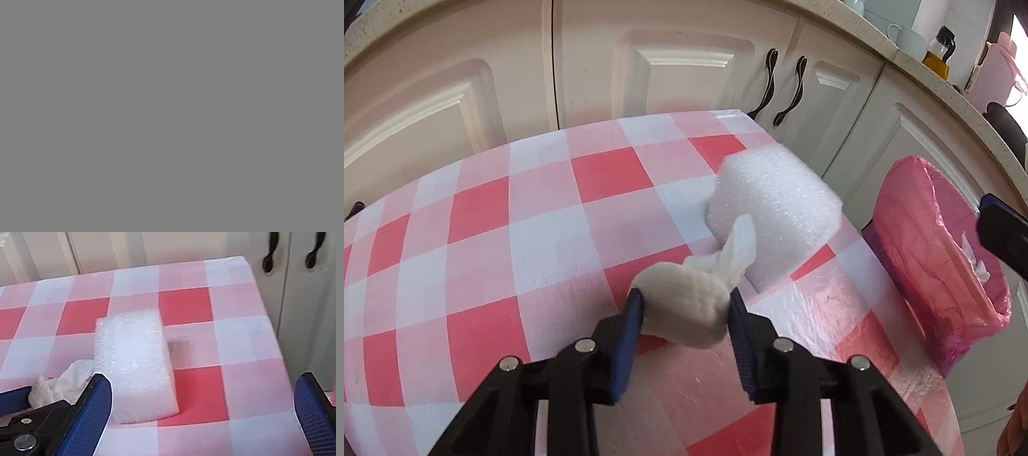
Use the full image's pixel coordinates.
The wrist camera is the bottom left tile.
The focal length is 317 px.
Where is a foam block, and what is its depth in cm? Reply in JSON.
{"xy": [134, 372], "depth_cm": 20.2}
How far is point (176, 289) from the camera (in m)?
0.360
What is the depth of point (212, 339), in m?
0.301
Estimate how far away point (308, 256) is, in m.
0.427
